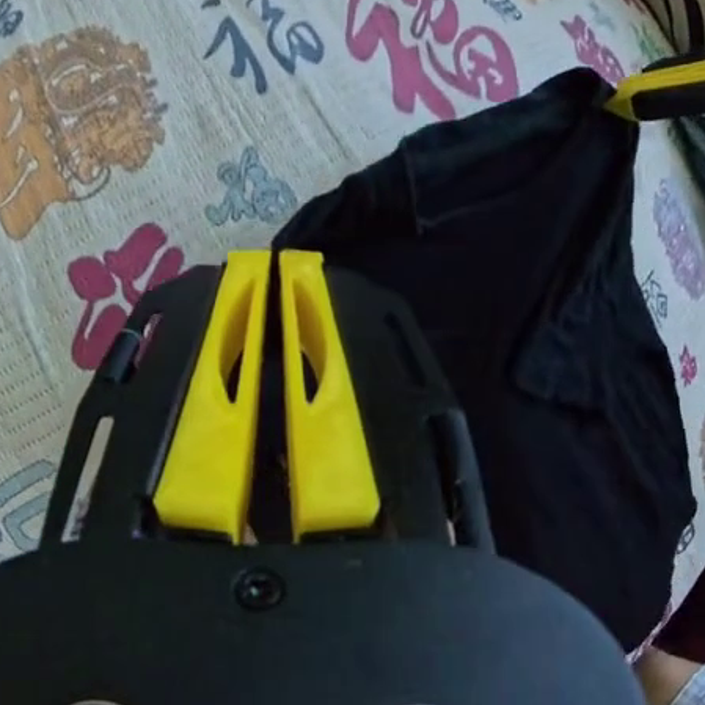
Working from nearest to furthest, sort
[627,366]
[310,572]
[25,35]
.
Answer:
[310,572] → [25,35] → [627,366]

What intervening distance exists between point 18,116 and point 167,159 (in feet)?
0.41

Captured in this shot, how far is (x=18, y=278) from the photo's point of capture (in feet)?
0.76

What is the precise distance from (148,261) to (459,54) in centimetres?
35.0

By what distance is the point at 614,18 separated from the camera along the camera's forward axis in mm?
503

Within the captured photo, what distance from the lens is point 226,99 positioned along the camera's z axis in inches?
10.98

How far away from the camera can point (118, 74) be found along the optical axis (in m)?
0.25

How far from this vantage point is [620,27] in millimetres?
505

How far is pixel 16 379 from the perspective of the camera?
231 mm

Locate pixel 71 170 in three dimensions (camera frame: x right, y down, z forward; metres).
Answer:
(-0.192, -0.118, 0.241)

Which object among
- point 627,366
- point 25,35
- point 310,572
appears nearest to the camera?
point 310,572

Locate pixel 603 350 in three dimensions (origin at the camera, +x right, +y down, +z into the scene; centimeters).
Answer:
(24.3, 0.9, 40.0)

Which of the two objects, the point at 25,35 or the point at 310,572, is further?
the point at 25,35

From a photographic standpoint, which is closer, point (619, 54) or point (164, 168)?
point (164, 168)

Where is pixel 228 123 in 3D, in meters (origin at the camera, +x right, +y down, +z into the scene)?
(-0.088, -0.165, 0.280)

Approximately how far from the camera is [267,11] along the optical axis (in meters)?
0.29

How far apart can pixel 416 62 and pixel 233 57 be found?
6.73 inches

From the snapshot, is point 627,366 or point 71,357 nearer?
point 71,357

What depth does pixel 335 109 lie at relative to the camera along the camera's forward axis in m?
0.31

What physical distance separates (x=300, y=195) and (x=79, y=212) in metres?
0.16

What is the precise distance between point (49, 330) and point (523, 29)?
22.23 inches

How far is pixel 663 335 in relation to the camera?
0.44m

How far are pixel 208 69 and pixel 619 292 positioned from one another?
0.43 m
